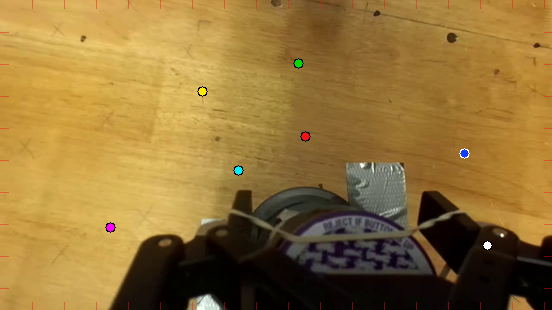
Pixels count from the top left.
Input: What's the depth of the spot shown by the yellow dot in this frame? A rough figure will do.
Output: 0.26 m
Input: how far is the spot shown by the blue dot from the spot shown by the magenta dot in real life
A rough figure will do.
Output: 0.29 m
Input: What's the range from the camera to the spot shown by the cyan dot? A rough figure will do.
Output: 0.25 m
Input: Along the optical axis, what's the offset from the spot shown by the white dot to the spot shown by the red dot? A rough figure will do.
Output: 0.15 m
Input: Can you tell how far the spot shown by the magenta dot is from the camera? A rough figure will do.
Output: 0.25 m
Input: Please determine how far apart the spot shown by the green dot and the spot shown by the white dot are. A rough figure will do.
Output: 0.20 m
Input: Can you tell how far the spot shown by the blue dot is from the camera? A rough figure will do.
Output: 0.26 m
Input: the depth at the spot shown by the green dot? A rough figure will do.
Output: 0.27 m
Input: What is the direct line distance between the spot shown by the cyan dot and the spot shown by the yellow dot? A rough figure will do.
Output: 0.07 m
